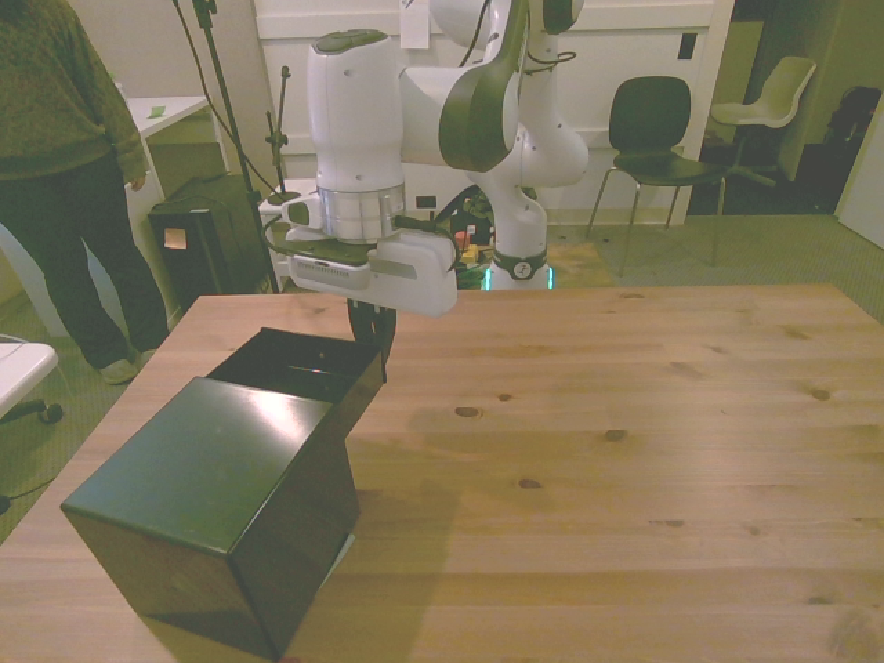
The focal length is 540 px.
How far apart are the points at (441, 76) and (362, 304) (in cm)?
24.1
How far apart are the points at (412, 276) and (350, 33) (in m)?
0.219
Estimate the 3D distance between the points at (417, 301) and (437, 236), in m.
0.068
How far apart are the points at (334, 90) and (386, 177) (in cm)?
8.4
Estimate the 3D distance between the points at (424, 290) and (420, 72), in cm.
21.4
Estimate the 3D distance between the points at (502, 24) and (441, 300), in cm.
30.3
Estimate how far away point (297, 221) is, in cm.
55.2
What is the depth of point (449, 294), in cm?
53.2
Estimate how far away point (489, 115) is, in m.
0.500
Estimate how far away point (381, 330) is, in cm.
58.9
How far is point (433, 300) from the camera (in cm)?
52.8
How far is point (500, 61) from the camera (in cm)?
53.1
